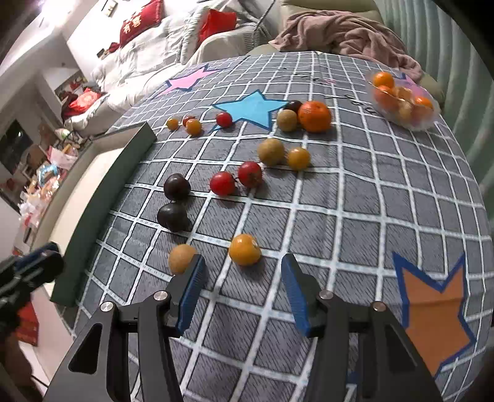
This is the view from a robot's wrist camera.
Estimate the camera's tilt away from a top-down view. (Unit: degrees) ~36 degrees
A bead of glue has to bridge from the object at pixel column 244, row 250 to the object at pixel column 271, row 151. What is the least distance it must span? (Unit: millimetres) ~75 mm
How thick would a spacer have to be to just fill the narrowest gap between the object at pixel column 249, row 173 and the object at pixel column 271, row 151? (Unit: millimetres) ~13 mm
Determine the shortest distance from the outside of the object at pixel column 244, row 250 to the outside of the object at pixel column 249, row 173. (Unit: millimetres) ~50 mm
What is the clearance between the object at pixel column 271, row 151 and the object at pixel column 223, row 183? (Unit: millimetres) ~32 mm
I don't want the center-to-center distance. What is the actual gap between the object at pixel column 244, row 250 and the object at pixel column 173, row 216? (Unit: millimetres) ~52 mm
